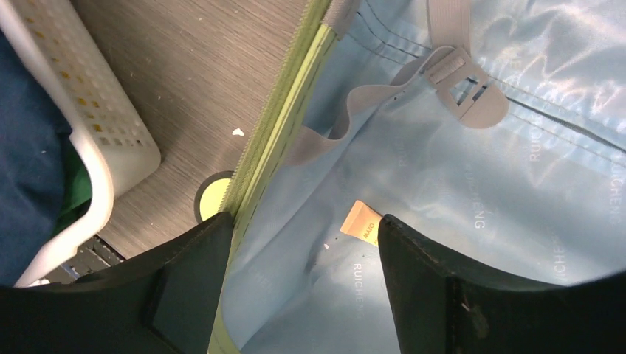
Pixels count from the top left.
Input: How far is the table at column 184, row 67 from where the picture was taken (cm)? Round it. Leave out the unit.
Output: 27
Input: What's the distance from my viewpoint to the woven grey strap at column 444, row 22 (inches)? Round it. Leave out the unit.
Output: 8
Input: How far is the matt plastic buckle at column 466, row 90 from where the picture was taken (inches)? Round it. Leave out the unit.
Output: 8
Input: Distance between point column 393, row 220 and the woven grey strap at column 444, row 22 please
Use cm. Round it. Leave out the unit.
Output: 14
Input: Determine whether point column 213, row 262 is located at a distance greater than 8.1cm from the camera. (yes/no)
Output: Yes
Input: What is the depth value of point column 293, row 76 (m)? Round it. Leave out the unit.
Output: 0.13
